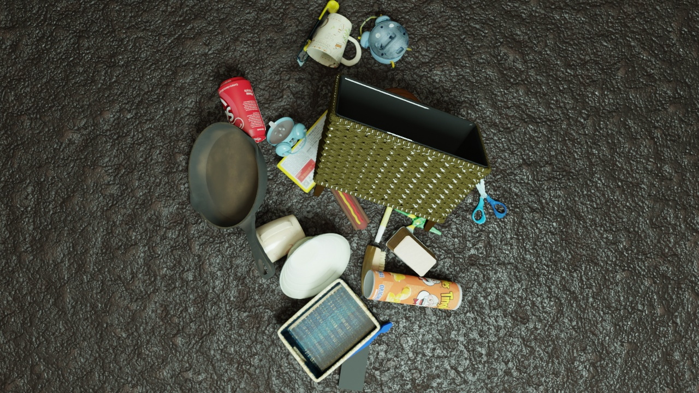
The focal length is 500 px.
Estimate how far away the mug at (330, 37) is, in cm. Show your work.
Edges: (348, 19), (323, 65)
Physical size across the view ≈ 11.9 cm
Size in the image = √((348 − 323)² + (65 − 19)²) = 52 px
Distance from the camera = focal length × physical size ÷ size in the image = 500 × 11.9 ÷ 52 = 114.4 cm
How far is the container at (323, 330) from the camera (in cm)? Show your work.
Edges: (295, 359), (361, 301)
Physical size across the view ≈ 19.5 cm
Size in the image = √((361 − 295)² + (359 − 301)²) = 88 px
Distance from the camera = focal length × physical size ÷ size in the image = 500 × 19.5 ÷ 88 = 110.8 cm
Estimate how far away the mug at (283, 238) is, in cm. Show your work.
Edges: (262, 246), (301, 226)
Physical size across the view ≈ 9.7 cm
Size in the image = √((301 − 262)² + (246 − 226)²) = 44 px
Distance from the camera = focal length × physical size ÷ size in the image = 500 × 9.7 ÷ 44 = 110.2 cm
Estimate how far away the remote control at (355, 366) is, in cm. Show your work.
Edges: (366, 347), (358, 391)
Physical size across the view ≈ 10.3 cm
Size in the image = √((366 − 358)² + (391 − 347)²) = 45 px
Distance from the camera = focal length × physical size ÷ size in the image = 500 × 10.3 ÷ 45 = 114.4 cm
